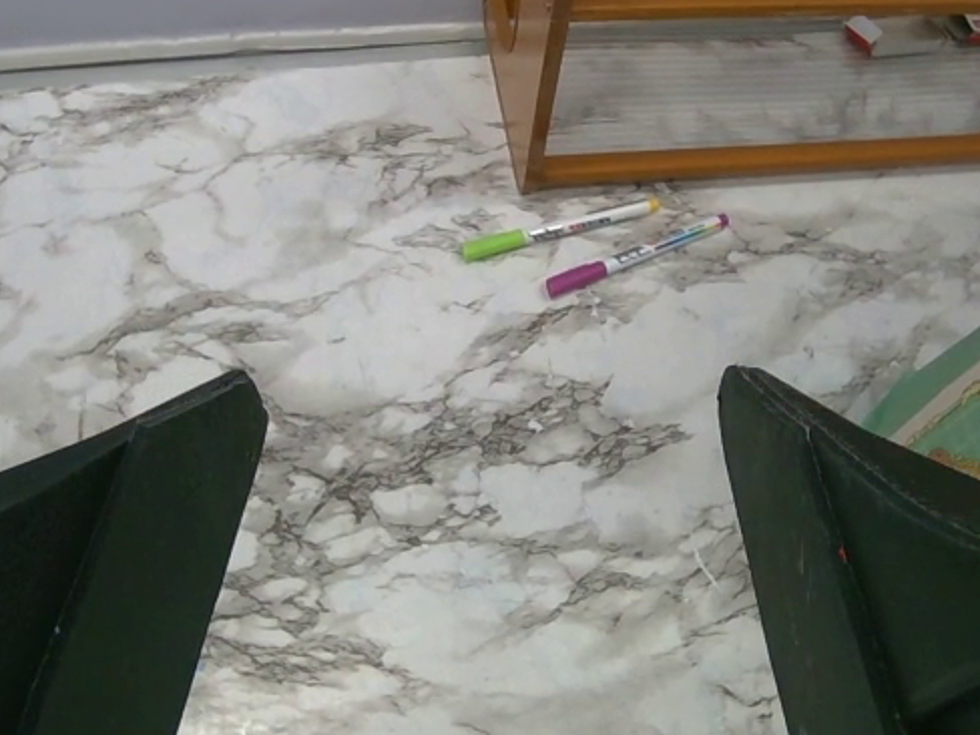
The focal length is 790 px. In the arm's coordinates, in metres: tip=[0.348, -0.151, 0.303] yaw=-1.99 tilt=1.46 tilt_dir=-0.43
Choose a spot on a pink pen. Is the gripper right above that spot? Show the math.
Pink pen: at (567, 282)
Going straight down, the gripper lands at: (444, 647)
Error right in the picture ≈ 0.065 m
Error up in the picture ≈ 0.212 m
Picture right, in the arm's axes = (cos(yaw), sin(yaw)) = (cos(-1.99), sin(-1.99)) = (-0.407, -0.913)
Picture up, in the arm's axes = (-sin(yaw), cos(yaw)) = (0.913, -0.407)
Move = error right * picture right + error up * picture up = 0.065 * (-0.407, -0.913) + 0.212 * (0.913, -0.407) = (0.167, -0.146) m
Target = tip + move = (0.348, -0.151) + (0.167, -0.146) = (0.515, -0.297) m
Distance to move = sqrt(0.167^2 + (-0.146)^2) = 0.222 m
Lined up (within 0.02 m)? 0.222 >= 0.02, so no
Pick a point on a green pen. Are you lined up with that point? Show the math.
Green pen: at (509, 241)
Going straight down, the gripper lands at: (444, 647)
Error right in the picture ≈ 0.029 m
Error up in the picture ≈ 0.240 m
Picture right, in the arm's axes = (cos(yaw), sin(yaw)) = (cos(-1.99), sin(-1.99)) = (-0.407, -0.913)
Picture up, in the arm's axes = (-sin(yaw), cos(yaw)) = (0.913, -0.407)
Move = error right * picture right + error up * picture up = 0.029 * (-0.407, -0.913) + 0.240 * (0.913, -0.407) = (0.207, -0.124) m
Target = tip + move = (0.348, -0.151) + (0.207, -0.124) = (0.555, -0.275) m
Distance to move = sqrt(0.207^2 + (-0.124)^2) = 0.241 m
Lined up (within 0.02 m)? 0.241 >= 0.02, so no
